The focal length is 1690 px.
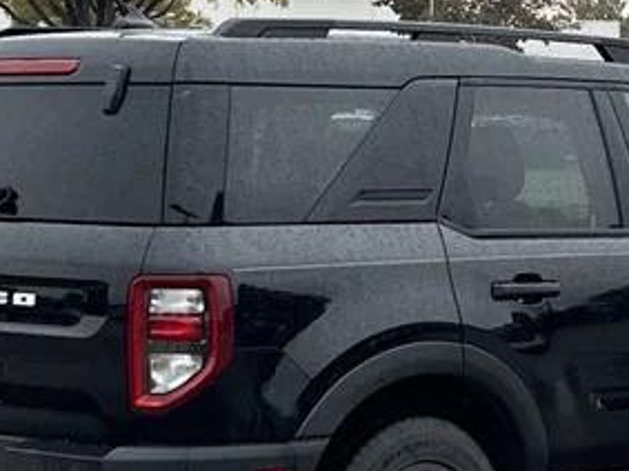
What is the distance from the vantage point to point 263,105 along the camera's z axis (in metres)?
4.76

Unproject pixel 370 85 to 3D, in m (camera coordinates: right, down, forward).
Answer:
(0.17, -0.45, 5.03)

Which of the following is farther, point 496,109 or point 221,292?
point 496,109

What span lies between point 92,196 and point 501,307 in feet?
4.09

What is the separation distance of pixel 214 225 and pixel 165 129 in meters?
0.30

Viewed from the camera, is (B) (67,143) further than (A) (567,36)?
No

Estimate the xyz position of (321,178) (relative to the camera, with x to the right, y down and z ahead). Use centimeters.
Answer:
(2, -16, 483)

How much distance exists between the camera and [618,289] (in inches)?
208

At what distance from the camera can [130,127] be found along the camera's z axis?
469 centimetres

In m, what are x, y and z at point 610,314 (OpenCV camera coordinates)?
(0.93, 0.25, 5.25)

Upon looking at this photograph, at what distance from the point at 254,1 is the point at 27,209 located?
37.4 m

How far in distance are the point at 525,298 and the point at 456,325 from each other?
30 centimetres

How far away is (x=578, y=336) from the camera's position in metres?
5.17

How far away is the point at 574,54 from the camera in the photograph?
18.8ft

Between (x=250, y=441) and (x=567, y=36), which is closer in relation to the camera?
(x=250, y=441)

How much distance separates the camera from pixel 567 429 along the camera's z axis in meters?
5.15

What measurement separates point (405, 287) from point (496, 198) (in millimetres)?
561

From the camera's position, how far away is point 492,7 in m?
70.7

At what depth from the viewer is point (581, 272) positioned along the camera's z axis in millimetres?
5211

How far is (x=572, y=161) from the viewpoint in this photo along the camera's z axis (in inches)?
214

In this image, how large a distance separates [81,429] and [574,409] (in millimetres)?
1540
